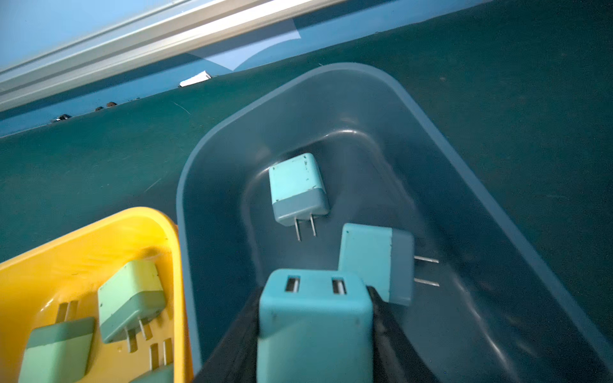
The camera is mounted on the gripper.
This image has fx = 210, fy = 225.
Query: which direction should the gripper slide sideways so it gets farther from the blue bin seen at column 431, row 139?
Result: left
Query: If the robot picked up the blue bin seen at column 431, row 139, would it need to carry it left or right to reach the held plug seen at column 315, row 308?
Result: left
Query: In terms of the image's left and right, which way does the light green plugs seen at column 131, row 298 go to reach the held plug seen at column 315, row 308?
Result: right
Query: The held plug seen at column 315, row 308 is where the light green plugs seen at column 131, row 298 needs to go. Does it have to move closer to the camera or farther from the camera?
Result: closer
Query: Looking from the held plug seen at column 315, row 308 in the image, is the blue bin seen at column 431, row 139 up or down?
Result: up
